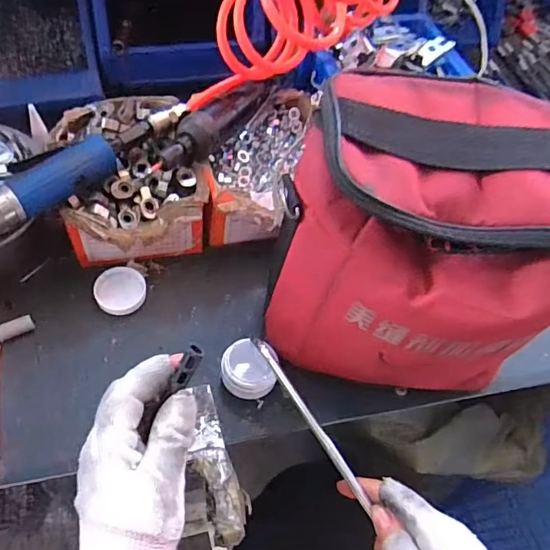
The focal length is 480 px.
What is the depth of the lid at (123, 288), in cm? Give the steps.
Endpoints: (92, 291), (147, 291)
Real size ≈ 5.4 cm
Apparent size = 147 - 92 = 55 px
Depth = focal length * real size / apparent size = 480 * 5.4 / 55 = 47.1 cm
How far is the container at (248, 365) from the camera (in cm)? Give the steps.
Endpoints: (228, 346), (262, 399)
Real size ≈ 5.5 cm
Apparent size = sqrt((262 - 228)^2 + (399 - 346)^2) = 63 px
Depth = focal length * real size / apparent size = 480 * 5.5 / 63 = 41.9 cm
